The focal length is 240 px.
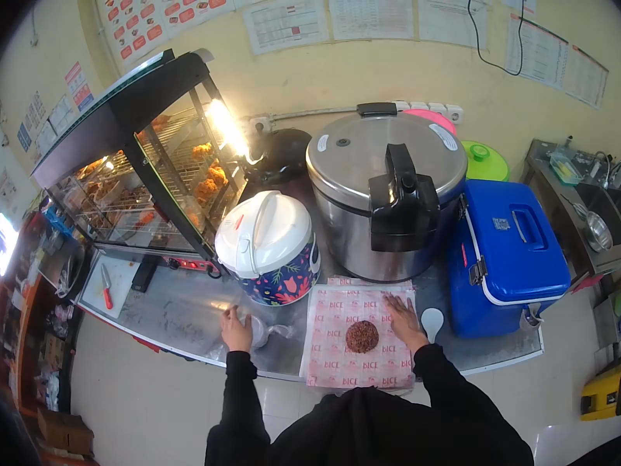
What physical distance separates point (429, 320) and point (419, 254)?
182 mm

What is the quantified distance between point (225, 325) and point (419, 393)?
46.8 centimetres

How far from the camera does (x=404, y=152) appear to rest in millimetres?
371

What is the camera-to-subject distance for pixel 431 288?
2.029 ft

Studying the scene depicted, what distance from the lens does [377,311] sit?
1.948 ft

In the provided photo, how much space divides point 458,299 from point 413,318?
0.123m

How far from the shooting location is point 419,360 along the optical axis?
17.01 inches

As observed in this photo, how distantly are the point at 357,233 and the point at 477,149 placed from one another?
423 mm

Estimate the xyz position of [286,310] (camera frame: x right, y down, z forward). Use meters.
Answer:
(-0.069, 0.221, 0.658)

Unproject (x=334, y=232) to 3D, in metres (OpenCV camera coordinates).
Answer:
(0.061, -0.002, 0.597)

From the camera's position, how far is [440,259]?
640 mm

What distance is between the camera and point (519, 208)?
38.4 cm

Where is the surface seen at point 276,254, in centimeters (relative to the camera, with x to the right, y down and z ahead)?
(-7.8, 4.9, 55.7)

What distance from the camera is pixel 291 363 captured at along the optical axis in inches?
21.10

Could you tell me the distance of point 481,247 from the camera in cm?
37.3

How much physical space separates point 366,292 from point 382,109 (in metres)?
0.514

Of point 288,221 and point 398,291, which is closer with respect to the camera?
point 288,221

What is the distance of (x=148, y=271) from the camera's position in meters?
0.795

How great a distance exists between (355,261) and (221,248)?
355mm
